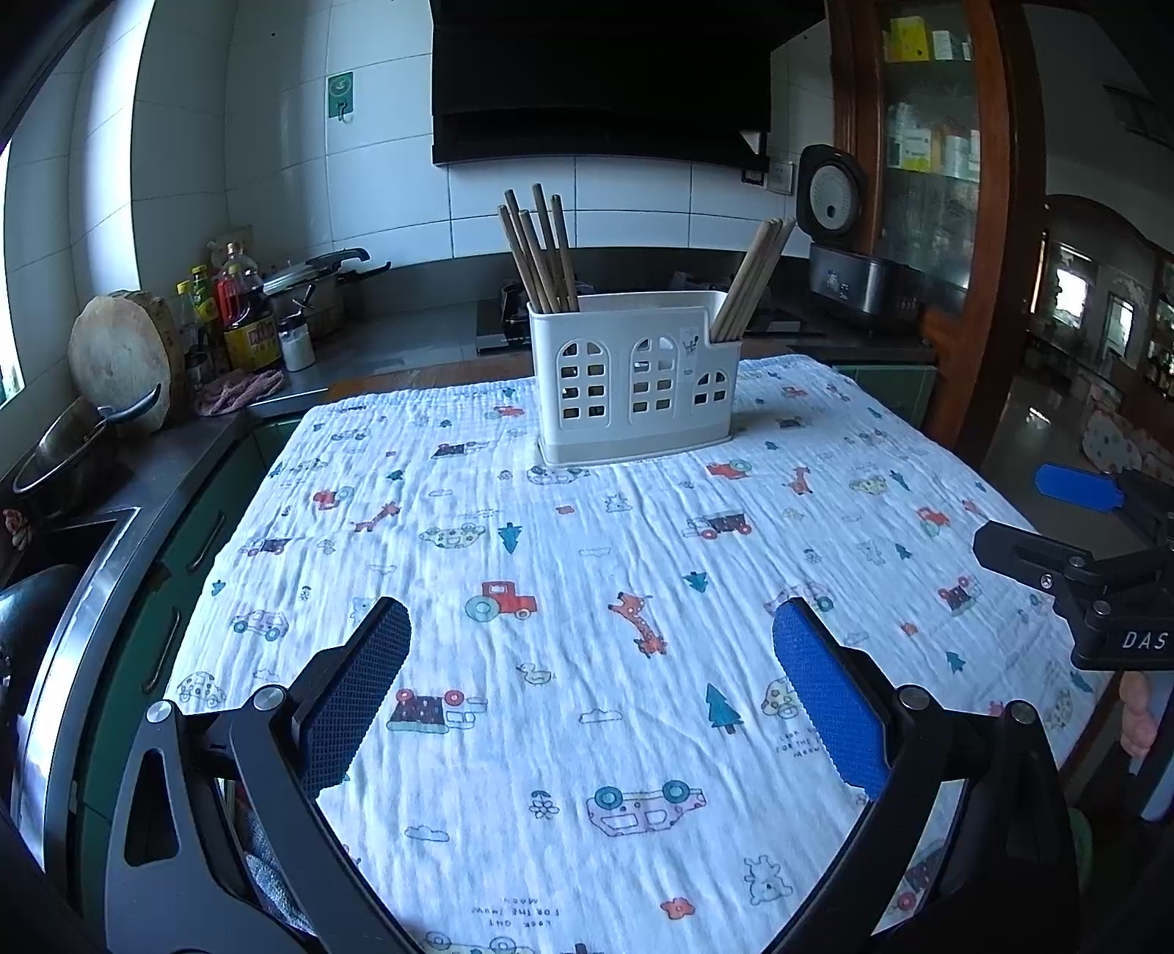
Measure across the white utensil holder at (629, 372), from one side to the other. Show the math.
Real size ~ 15.6 cm
Edges: (631, 293), (646, 456)
Size in the image = sqrt((646 - 631)**2 + (456 - 293)**2) = 164 px
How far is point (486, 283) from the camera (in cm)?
109.0
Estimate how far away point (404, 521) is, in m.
0.35
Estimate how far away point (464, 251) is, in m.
1.05
